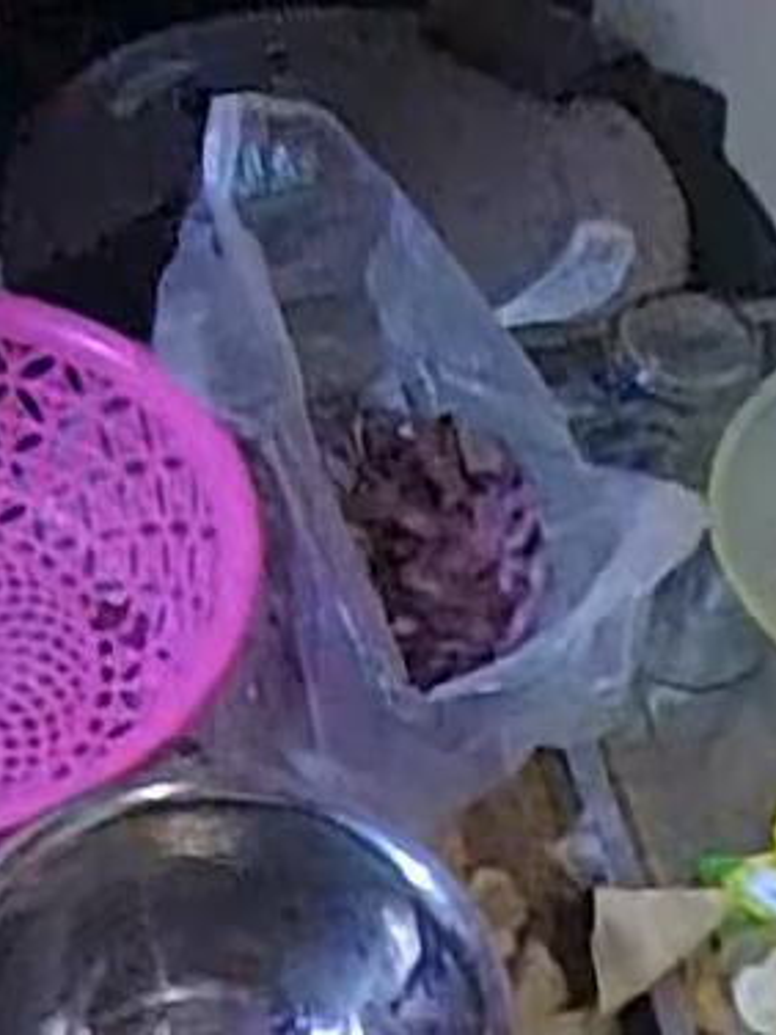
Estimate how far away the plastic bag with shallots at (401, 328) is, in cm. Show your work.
Edge pixels: (315, 104), (315, 792)
Real span ≈ 26.4 cm
Span in pixels = 792 − 104 = 688 px
Focal length ≈ 1930 px
Distance = focal length × real span / span in pixels = 1930 × 26.4 / 688 = 74.1 cm
